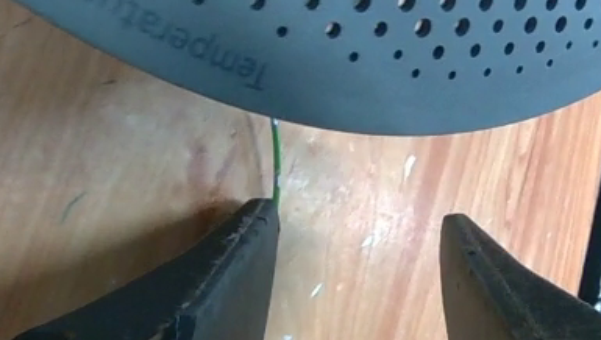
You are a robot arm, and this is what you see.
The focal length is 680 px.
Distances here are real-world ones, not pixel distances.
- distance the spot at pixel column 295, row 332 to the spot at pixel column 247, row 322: 0.04 m
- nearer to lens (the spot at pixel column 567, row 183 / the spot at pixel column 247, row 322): the spot at pixel column 247, row 322
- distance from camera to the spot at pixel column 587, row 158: 0.28 m
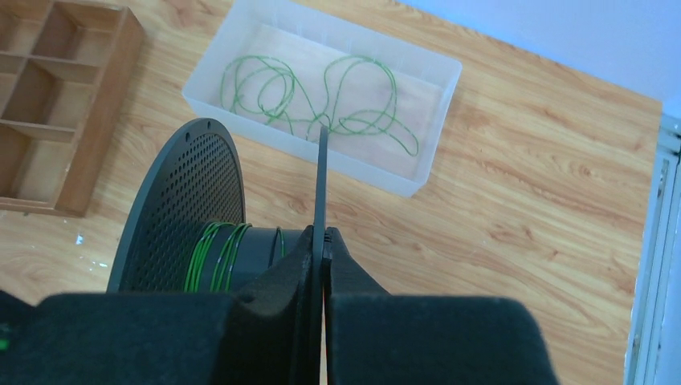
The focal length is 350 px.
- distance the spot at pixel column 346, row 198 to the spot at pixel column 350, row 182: 0.02 m
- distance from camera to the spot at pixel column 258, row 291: 0.08 m
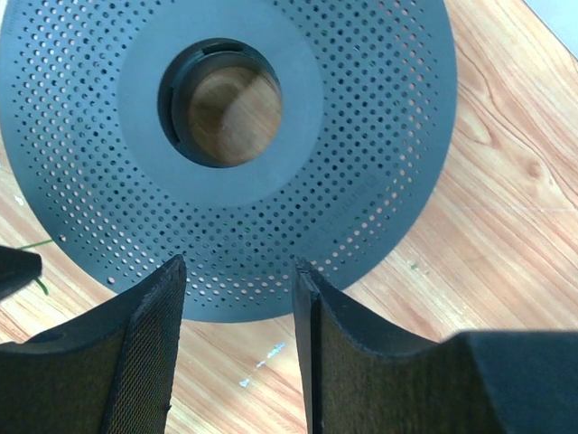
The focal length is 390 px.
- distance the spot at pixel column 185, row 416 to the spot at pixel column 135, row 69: 0.23 m
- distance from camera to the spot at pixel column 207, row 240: 0.17 m
